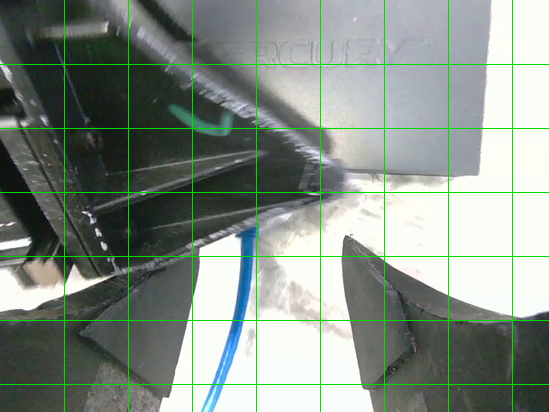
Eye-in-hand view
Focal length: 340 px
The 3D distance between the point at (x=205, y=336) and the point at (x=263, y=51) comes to 0.15 m.
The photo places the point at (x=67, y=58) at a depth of 0.08 m.
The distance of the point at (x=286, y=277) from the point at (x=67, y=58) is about 0.13 m.
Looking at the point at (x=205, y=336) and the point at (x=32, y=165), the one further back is the point at (x=205, y=336).
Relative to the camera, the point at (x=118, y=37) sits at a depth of 0.08 m.
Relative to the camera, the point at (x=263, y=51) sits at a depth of 0.15 m.
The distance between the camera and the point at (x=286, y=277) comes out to 0.18 m.
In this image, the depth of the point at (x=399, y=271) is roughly 0.10 m.
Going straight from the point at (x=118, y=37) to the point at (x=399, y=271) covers 0.10 m.
